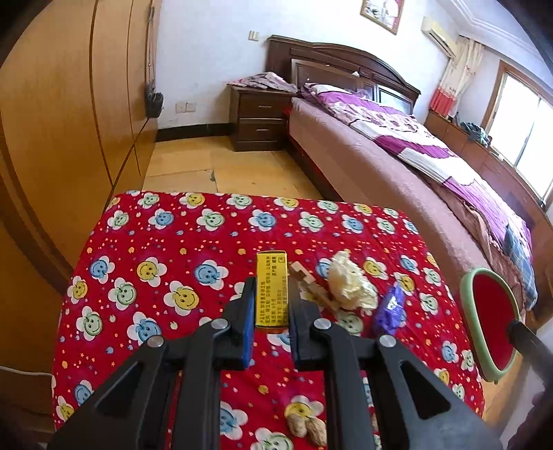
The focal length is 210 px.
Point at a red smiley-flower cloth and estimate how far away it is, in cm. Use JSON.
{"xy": [162, 263], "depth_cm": 22.7}
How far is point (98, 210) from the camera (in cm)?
47.7
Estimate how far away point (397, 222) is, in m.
0.357
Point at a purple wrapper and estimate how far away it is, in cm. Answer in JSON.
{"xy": [389, 316], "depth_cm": 19.3}
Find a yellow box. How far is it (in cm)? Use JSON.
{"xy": [271, 299], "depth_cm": 10.0}
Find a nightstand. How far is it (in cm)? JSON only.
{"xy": [258, 117], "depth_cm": 143.3}
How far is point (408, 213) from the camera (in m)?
0.715
